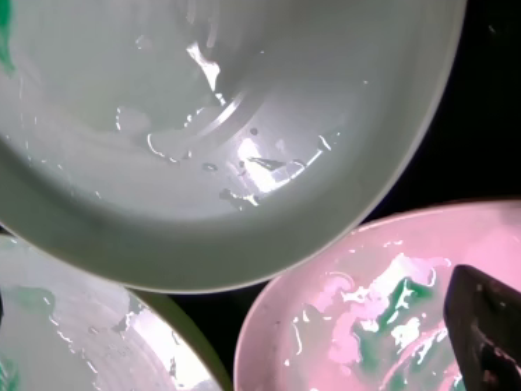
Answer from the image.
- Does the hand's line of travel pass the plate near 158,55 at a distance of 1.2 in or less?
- no
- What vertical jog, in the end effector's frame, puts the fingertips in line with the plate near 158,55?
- 1.5 in up
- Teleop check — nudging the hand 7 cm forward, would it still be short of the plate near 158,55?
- no
